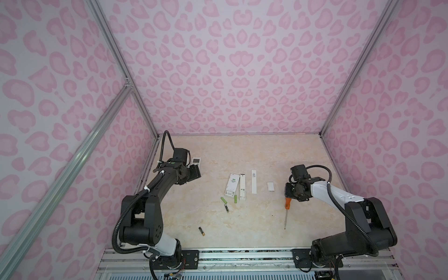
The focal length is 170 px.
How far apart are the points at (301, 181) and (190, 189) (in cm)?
56.8
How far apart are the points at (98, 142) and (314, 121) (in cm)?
122.7
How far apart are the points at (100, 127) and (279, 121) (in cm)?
99.5
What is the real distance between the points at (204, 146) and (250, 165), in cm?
33.0
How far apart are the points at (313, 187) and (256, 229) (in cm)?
35.9
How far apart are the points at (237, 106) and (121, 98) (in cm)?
62.6
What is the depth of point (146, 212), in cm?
44.7
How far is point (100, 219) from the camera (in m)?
0.747
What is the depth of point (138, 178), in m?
1.051
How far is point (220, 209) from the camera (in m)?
0.892
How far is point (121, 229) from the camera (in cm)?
44.5
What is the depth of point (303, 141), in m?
1.200
